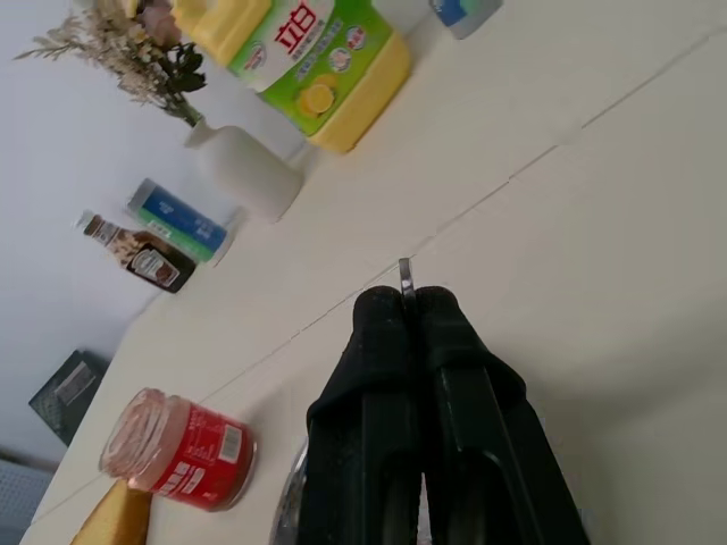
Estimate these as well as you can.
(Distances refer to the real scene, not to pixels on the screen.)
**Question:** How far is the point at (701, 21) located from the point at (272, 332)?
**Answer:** They're about 338 mm apart.

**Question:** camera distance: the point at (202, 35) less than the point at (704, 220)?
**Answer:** no

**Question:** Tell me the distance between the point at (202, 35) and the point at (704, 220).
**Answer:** It comes to 419 mm.

